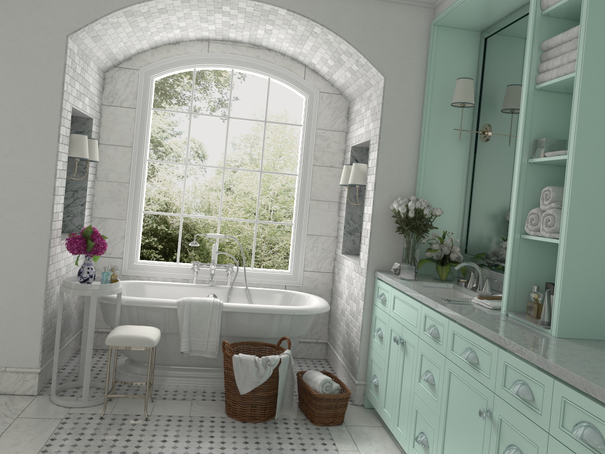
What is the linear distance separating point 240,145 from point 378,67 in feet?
20.9

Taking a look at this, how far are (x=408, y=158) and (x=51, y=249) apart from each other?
2.93 meters

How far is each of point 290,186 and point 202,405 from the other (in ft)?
22.3

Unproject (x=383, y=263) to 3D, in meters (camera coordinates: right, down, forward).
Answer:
(0.68, 0.49, 4.39)

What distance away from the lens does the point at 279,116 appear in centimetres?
1054

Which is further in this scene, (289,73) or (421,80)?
(289,73)

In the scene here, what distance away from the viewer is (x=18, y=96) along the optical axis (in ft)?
12.9

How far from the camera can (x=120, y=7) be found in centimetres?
402

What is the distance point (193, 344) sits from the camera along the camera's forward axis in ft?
13.9

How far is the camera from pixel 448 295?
3.99 meters

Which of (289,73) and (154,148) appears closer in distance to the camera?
(289,73)

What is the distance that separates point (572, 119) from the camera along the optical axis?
2.47 m

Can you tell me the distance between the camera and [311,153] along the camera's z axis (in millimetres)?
5489

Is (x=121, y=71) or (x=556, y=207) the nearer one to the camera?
(x=556, y=207)

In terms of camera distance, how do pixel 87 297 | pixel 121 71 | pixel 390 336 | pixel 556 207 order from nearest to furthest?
pixel 556 207
pixel 390 336
pixel 87 297
pixel 121 71

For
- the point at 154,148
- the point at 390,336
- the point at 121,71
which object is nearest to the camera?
the point at 390,336

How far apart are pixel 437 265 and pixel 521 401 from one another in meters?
1.85

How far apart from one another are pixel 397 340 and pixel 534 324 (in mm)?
1169

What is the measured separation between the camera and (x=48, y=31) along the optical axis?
3945 mm

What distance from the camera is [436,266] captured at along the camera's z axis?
3.99 metres

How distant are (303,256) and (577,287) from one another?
331 cm

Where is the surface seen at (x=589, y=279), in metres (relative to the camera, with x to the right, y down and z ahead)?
(1.35, 0.35, 2.46)

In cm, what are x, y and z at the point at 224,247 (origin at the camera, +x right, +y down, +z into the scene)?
(-155, 85, 1044)
